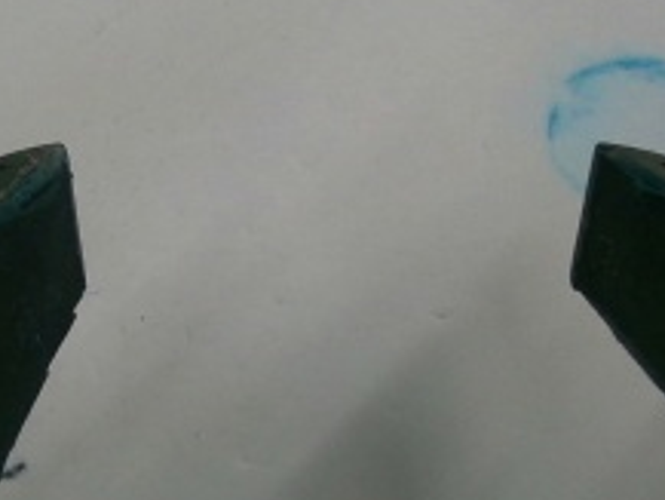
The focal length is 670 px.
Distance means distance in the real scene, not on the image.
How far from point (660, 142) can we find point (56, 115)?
0.553 feet

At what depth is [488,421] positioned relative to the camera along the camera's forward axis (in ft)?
0.45

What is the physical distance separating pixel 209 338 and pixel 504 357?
6.5 cm

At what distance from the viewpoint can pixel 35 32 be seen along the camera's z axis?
222mm

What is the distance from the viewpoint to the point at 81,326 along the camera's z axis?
0.524 feet

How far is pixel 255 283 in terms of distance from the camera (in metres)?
0.16

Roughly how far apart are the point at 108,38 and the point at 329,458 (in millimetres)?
155

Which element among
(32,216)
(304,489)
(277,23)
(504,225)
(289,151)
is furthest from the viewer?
(277,23)

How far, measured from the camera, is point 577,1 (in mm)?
191

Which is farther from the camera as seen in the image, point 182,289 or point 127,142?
point 127,142

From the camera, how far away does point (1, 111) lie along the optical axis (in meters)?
0.20

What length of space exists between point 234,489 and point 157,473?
0.056 ft

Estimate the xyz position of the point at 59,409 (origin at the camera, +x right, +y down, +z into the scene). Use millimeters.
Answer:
(-62, 36, 149)

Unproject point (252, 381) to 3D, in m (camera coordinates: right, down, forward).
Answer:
(-0.018, 0.029, 0.147)

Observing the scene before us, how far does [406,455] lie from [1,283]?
0.286 ft

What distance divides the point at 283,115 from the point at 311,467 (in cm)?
9.6

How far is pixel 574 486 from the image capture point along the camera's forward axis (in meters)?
0.13

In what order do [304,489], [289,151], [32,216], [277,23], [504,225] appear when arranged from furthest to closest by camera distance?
1. [277,23]
2. [289,151]
3. [504,225]
4. [304,489]
5. [32,216]

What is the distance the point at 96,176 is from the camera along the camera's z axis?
0.603 feet

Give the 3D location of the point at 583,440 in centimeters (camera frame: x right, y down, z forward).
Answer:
(4.8, 3.6, 13.2)

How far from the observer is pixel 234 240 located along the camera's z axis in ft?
0.55

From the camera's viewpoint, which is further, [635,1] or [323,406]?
[635,1]

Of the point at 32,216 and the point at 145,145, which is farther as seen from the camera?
the point at 145,145
